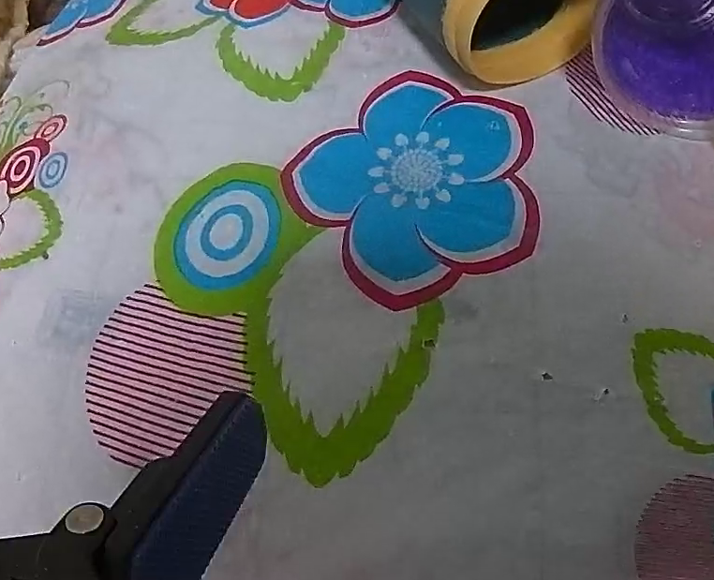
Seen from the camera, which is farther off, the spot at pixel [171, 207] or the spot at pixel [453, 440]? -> spot at pixel [171, 207]
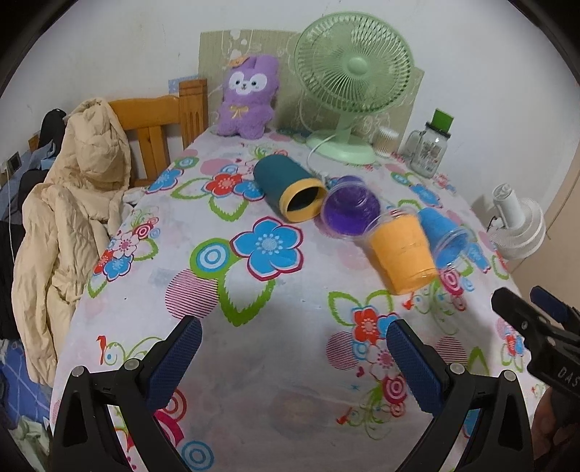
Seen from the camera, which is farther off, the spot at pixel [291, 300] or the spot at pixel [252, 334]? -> spot at pixel [291, 300]
